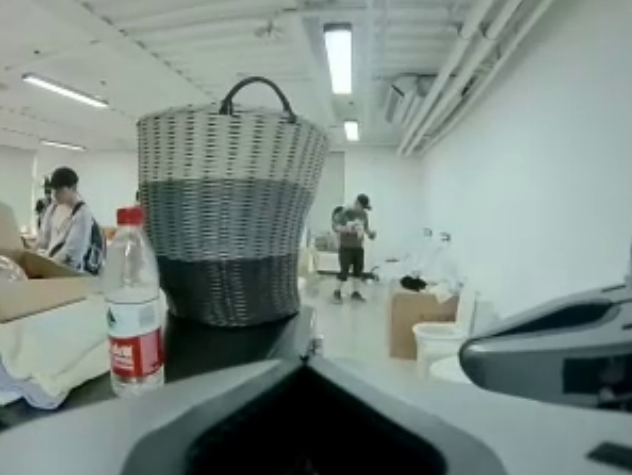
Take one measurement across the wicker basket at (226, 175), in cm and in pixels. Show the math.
True size ≈ 33.7 cm
Edge pixels: (143, 203), (309, 203)
Size in pixels = 309 - 143 = 166 px
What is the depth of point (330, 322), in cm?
345.7
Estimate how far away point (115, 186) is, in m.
4.576
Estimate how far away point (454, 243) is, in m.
3.440
